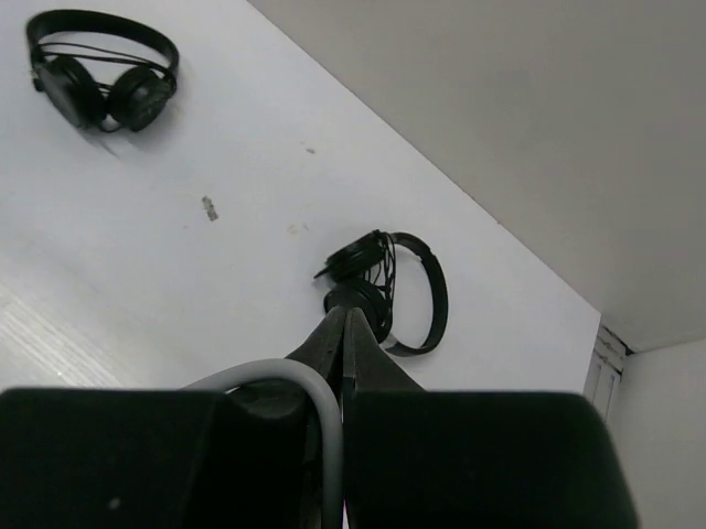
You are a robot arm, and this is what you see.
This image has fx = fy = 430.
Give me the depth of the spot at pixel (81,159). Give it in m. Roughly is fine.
Around 0.45 m
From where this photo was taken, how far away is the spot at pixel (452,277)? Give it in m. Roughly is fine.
Around 0.61 m
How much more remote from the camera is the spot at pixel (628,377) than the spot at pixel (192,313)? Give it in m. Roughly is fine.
Around 0.27 m
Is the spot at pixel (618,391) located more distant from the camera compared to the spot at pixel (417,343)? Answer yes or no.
Yes
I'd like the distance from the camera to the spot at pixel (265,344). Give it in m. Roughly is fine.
Around 0.46 m
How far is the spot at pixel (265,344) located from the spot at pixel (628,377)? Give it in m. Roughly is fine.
Around 0.61 m
